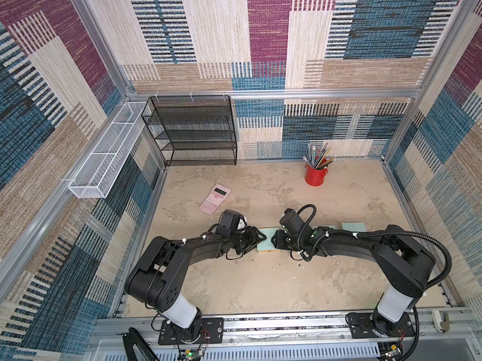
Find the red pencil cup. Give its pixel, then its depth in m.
(314, 177), 1.112 m
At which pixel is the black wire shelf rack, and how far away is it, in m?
(188, 128), 1.101 m
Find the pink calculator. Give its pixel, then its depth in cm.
(219, 193), 108.0 cm
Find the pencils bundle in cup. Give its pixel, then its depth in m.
(318, 160), 1.090 m
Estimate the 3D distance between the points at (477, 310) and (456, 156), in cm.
50.5
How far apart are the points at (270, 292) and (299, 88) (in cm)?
80.0
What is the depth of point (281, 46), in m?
0.829
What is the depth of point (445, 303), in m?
0.809
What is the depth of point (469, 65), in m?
0.749
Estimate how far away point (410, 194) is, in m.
1.079
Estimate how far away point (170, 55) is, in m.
0.846
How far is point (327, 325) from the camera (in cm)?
77.0
